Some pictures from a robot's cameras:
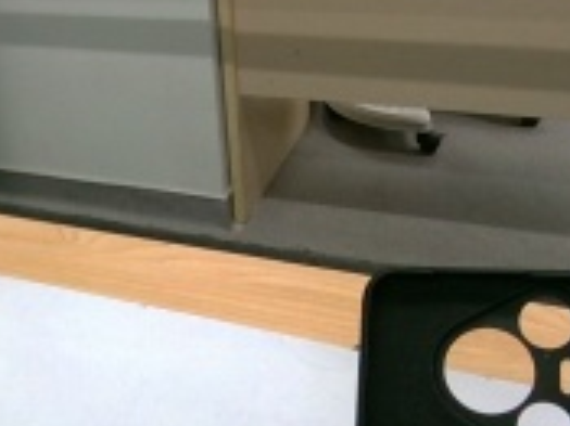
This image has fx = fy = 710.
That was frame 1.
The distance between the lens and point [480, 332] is 1.4 feet.
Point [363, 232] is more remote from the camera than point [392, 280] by 4.6 feet.
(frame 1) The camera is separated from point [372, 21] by 4.5 feet.
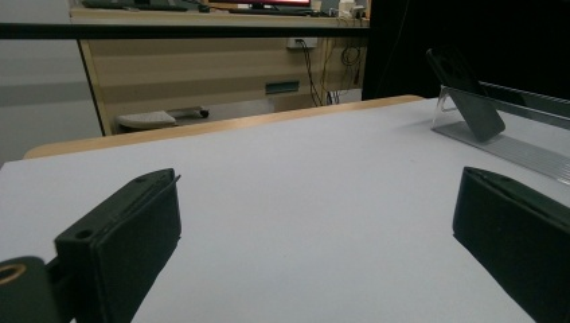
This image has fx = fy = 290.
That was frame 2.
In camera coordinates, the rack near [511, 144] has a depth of 1.3 feet.
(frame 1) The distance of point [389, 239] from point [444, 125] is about 2.1 feet.
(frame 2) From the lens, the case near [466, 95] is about 1.4 feet away.
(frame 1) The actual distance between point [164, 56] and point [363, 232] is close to 2.0 feet.
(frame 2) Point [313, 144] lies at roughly 1.4 feet from the camera.
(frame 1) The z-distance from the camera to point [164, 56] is 5.0 feet.
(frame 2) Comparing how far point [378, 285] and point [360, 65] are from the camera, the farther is point [360, 65].
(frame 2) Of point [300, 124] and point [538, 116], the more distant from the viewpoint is point [300, 124].
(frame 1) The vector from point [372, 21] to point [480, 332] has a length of 3.5 feet.
